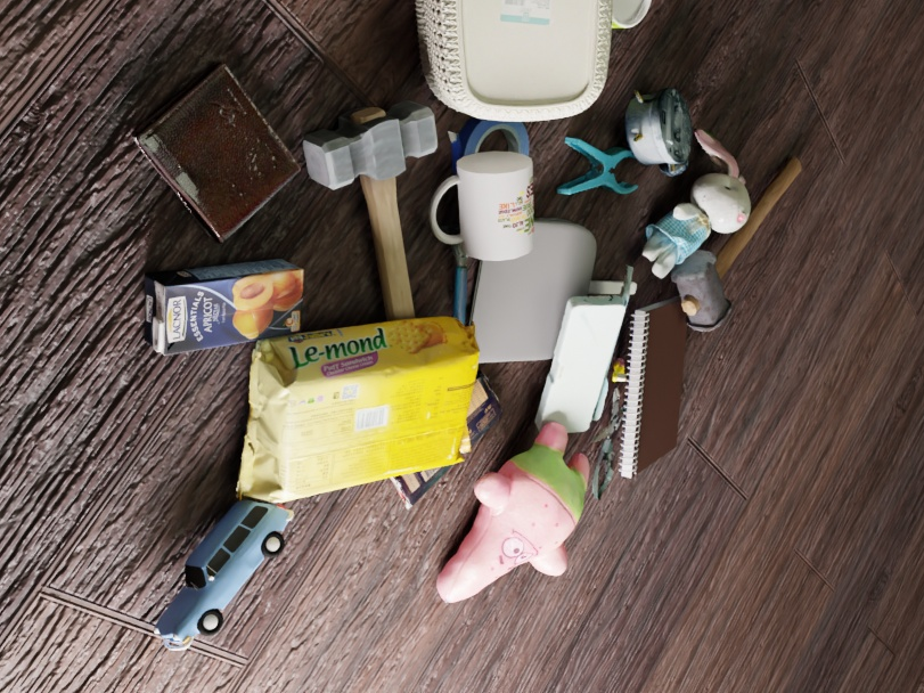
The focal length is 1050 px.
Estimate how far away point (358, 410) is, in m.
0.958
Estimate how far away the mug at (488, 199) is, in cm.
103.6
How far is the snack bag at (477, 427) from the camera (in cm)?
114.2
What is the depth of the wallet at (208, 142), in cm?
85.9
